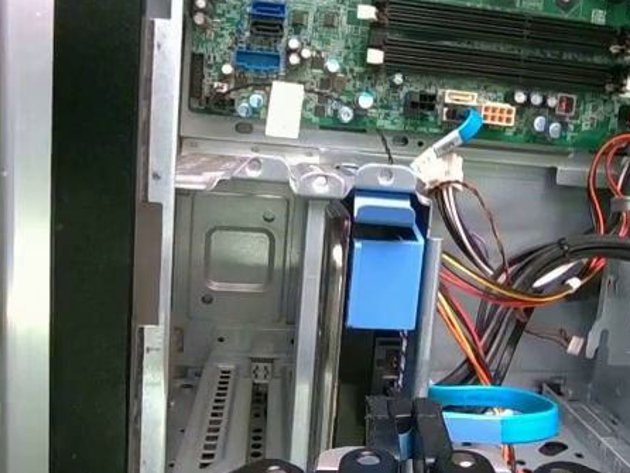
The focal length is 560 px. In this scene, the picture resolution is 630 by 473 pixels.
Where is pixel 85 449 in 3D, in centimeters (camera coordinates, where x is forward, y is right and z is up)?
(14.8, -5.7, -5.4)

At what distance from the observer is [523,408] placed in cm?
20.5

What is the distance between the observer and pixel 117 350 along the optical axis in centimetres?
14.4

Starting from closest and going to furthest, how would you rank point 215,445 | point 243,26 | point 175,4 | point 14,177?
point 175,4 → point 215,445 → point 243,26 → point 14,177

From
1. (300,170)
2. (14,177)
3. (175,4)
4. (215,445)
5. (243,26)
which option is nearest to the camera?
(175,4)

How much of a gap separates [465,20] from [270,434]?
0.223 m

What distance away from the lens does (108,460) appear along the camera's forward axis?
149 mm

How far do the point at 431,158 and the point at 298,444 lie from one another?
136mm

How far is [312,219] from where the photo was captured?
162 mm

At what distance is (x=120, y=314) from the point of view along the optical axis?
143 millimetres

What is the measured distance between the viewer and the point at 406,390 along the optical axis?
178 millimetres

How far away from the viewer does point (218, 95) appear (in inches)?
11.22

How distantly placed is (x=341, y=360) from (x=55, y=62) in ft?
0.362

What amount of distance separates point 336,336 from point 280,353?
16.3 centimetres

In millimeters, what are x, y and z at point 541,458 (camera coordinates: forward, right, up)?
(269, 111, -109)

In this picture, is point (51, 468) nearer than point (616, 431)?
Yes

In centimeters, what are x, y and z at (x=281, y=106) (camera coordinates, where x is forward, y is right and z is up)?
(23.0, -1.3, 5.4)

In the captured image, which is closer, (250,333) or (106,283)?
(106,283)

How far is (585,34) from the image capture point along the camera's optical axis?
286 millimetres

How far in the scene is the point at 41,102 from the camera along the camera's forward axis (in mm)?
300

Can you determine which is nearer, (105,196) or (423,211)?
(105,196)

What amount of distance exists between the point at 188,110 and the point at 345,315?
0.563ft

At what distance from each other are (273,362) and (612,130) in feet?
0.766
